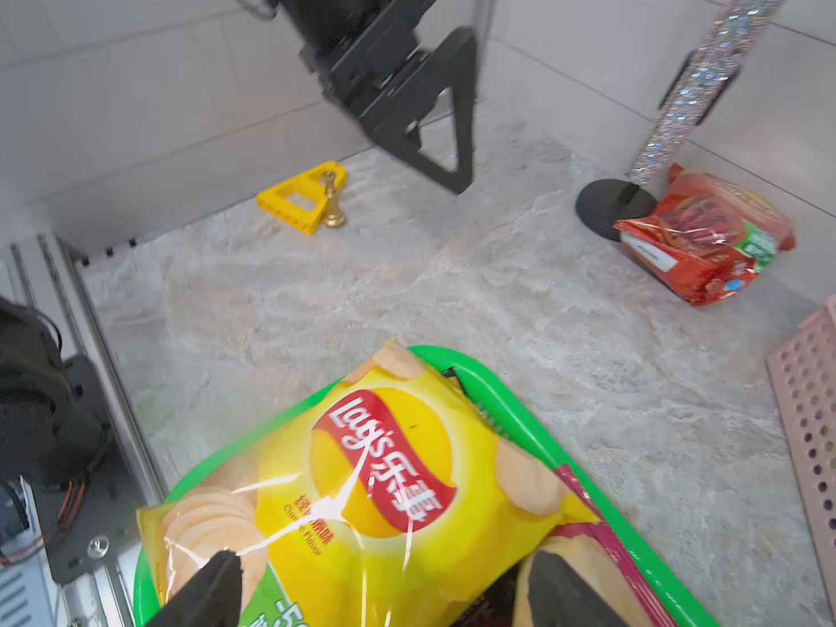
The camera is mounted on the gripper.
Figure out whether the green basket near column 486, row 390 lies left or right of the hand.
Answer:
right
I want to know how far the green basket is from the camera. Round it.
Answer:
approx. 11 inches
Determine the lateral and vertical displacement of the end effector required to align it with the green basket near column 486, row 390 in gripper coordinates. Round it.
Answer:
right by 3 inches, down by 3 inches
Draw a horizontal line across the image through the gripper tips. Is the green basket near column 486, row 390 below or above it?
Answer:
above
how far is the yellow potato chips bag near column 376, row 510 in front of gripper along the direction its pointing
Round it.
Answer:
approx. 3 inches
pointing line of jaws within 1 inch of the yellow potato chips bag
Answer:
no
